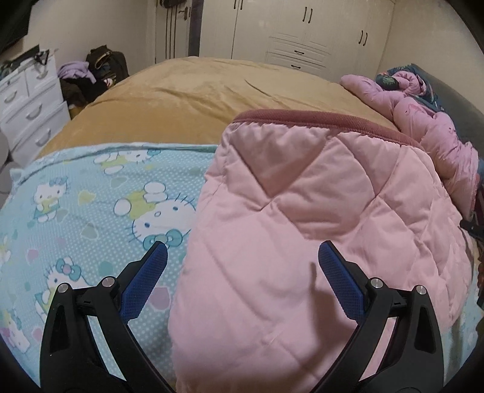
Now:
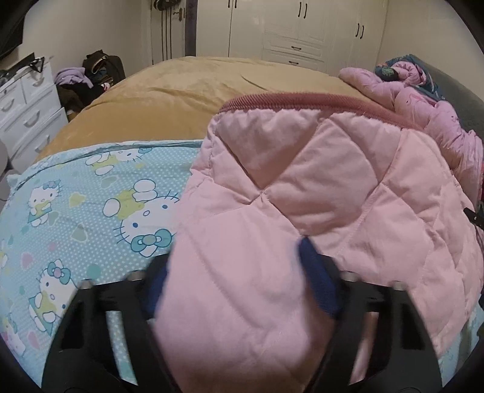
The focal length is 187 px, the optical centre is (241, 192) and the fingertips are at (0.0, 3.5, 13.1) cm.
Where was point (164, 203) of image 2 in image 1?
[175, 205]
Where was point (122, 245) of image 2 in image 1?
[134, 244]
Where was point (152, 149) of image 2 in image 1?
[160, 152]
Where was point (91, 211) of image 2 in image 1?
[102, 209]
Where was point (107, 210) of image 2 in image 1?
[118, 209]
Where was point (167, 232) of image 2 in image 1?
[178, 232]
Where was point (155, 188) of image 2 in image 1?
[165, 190]
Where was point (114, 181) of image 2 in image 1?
[124, 182]
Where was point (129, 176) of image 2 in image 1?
[138, 177]
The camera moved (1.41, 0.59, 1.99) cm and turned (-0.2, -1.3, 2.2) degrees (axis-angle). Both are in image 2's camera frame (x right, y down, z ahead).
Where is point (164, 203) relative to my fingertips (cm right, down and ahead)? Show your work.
In image 1: (175, 205)
Lens distortion: too large to triangulate
Depth by eye ≈ 22.3 cm
Right of the camera ≈ -9.8 cm
Down from the camera ≈ 1.4 cm
From the fingertips = (right, down, depth) - fingertips = (-9.8, 1.4, 22.3) - (0.0, 3.5, 13.1) = (-9.8, -2.1, 9.2) cm
Between the fingers? no
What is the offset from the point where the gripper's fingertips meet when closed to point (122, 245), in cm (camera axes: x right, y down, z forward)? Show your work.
In image 1: (134, 244)
Lens distortion: too large to triangulate
Depth by eye ≈ 17.6 cm
Right of the camera ≈ -13.7 cm
Down from the camera ≈ 6.1 cm
From the fingertips = (right, down, depth) - fingertips = (-13.7, 6.1, 17.6) - (0.0, 3.5, 13.1) = (-13.7, 2.6, 4.5) cm
Between the fingers? no
